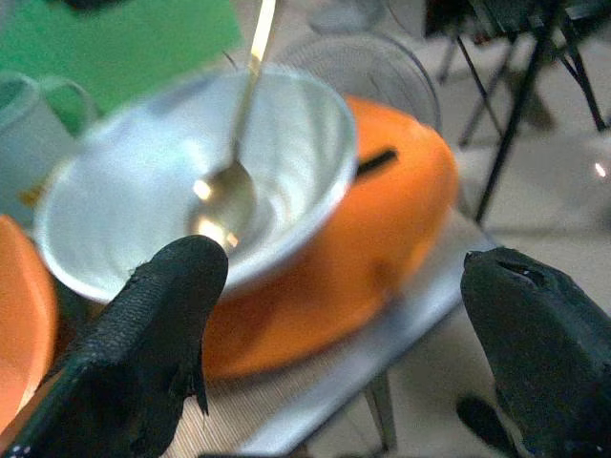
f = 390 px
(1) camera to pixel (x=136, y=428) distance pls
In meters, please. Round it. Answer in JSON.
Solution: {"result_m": 0.06}
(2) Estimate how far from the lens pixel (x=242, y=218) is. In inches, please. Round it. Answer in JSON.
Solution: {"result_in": 9}
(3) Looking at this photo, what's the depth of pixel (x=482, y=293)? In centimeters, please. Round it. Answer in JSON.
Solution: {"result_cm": 9}
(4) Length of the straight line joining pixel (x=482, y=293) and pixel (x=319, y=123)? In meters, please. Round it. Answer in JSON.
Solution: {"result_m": 0.15}
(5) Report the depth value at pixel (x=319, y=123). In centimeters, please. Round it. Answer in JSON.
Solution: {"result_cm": 22}
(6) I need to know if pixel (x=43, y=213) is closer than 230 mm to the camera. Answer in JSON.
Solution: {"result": true}
